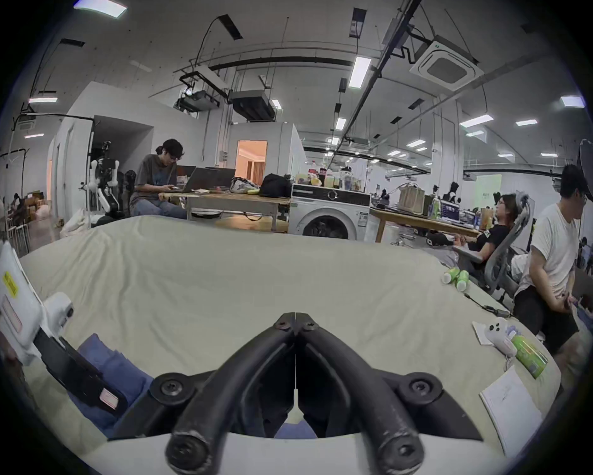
### I'm wondering how far the spot at pixel (285, 87) is from the spot at pixel (185, 132). [metres]
4.2 meters

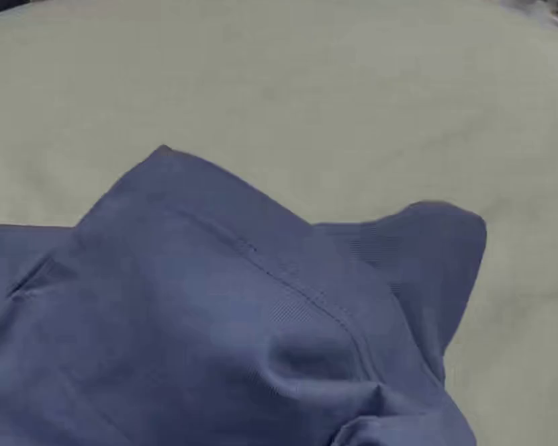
### I'm wondering how far the spot at pixel (489, 404) is from the spot at pixel (415, 55). [metres]
0.3 meters

